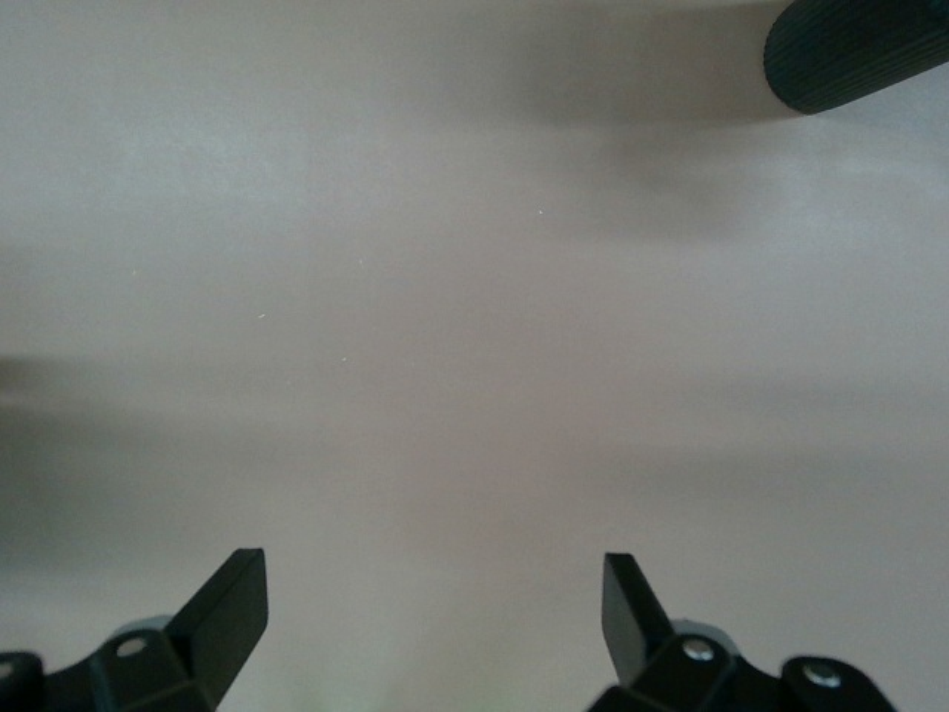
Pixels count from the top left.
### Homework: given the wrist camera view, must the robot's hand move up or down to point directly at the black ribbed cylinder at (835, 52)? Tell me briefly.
Direction: up.

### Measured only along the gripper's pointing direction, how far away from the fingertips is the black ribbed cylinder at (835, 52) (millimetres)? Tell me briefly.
Roughly 242 mm.

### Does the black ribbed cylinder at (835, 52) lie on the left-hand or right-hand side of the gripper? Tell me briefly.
It's right for the black ribbed cylinder at (835, 52).

